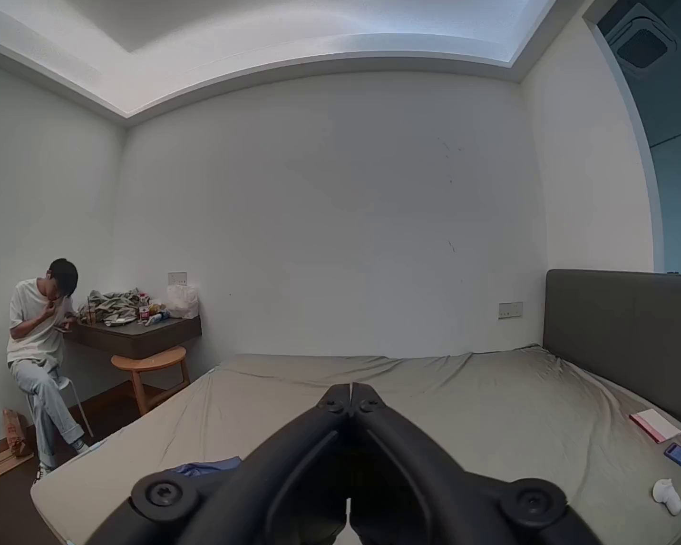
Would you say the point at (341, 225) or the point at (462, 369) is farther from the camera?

point at (341, 225)

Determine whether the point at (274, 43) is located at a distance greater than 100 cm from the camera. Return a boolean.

true

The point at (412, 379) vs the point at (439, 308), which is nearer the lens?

point at (412, 379)

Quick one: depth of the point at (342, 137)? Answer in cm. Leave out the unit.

153

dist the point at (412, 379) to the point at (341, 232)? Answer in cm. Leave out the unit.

89

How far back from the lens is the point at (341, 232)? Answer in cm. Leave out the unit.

155

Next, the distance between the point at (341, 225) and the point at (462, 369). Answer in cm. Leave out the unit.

104

